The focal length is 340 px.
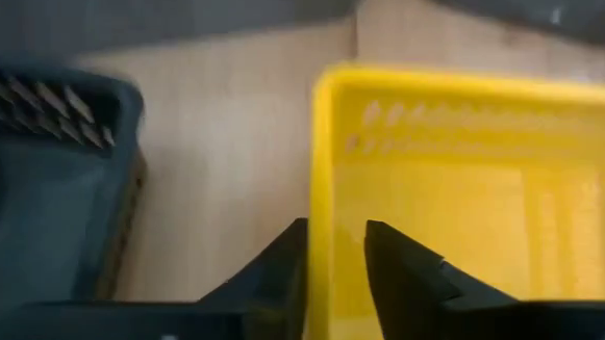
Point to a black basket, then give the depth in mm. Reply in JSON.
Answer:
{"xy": [50, 181], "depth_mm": 125}

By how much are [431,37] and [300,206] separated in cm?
9.6

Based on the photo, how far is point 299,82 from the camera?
141mm

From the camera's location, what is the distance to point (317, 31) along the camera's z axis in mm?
145

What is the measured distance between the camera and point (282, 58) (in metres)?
0.141

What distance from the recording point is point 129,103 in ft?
0.283

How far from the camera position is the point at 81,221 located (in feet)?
0.406

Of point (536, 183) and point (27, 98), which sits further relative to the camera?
point (536, 183)

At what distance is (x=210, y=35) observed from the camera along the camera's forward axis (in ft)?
0.453

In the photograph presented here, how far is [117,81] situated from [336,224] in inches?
3.36

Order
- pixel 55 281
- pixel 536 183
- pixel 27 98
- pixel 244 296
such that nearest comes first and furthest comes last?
pixel 244 296, pixel 27 98, pixel 55 281, pixel 536 183

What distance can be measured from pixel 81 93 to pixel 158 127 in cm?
4.3

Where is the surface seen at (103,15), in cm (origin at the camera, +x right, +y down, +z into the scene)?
(-7.8, -6.1, 13.3)

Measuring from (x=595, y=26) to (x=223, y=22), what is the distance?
0.560 ft

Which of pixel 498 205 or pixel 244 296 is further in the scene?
pixel 498 205

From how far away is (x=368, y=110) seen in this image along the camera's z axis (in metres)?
0.102

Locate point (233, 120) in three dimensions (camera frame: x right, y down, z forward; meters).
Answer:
(-0.027, -0.020, 0.135)

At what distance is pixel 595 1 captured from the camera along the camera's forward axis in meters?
0.153
